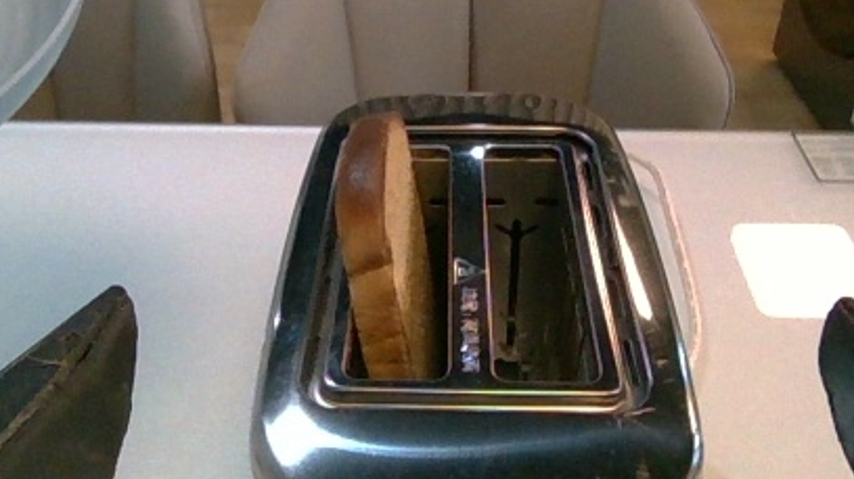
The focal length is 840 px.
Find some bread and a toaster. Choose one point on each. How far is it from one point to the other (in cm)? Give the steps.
Bread: at (377, 249), depth ≈ 31.0 cm
Toaster: at (474, 417), depth ≈ 27.8 cm
Gap in the image plane ≈ 6.1 cm
Depth gap = 31.0 - 27.8 = 3.2 cm
Distance = sqrt(gap in the image plane^2 + depth gap^2) = sqrt(6.1^2 + 3.2^2) = 6.9 cm
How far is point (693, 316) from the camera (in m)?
0.579
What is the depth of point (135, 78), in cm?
96.4
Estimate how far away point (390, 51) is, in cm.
90.9
